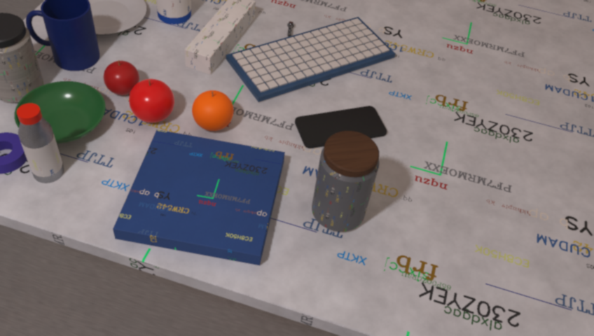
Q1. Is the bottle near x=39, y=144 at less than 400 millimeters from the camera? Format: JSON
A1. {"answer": false}

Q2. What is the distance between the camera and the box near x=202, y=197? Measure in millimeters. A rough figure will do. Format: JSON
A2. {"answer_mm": 904}

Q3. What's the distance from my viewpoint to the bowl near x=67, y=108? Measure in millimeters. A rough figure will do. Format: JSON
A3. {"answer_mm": 1029}

